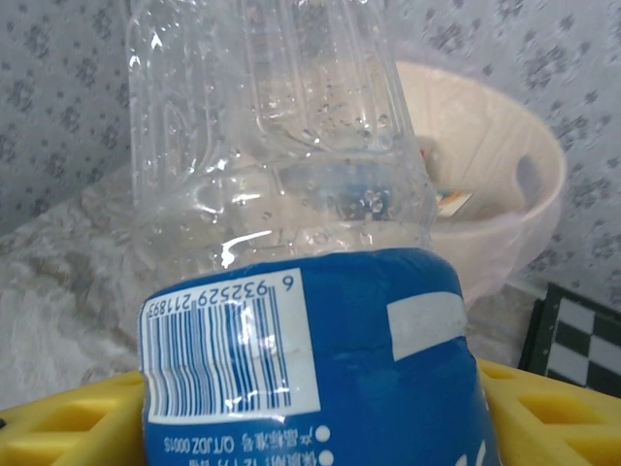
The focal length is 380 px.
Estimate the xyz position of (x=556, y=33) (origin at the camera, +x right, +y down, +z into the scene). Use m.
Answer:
(0.265, -0.216, 0.406)

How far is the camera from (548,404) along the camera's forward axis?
71 mm

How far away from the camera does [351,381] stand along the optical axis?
52mm

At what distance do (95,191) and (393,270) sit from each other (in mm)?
739

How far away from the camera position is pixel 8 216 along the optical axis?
639 millimetres

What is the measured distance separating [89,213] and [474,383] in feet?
2.31

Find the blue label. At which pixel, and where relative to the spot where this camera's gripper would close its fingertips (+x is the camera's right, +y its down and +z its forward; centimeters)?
(320, 358), offset (0.0, -1.8, -4.0)

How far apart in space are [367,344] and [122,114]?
837 mm

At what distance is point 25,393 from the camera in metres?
0.43

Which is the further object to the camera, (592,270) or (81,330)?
(592,270)

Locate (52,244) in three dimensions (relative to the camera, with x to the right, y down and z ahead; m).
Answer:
(-0.403, 0.017, 0.584)

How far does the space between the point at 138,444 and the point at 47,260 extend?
61.3 centimetres

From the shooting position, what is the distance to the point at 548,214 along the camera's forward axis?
0.805 ft

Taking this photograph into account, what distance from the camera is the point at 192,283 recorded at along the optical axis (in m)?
0.06

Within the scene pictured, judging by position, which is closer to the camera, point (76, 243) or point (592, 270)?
point (592, 270)

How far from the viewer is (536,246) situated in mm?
256

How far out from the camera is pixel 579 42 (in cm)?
40.0

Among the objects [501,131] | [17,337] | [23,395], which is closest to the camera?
[501,131]
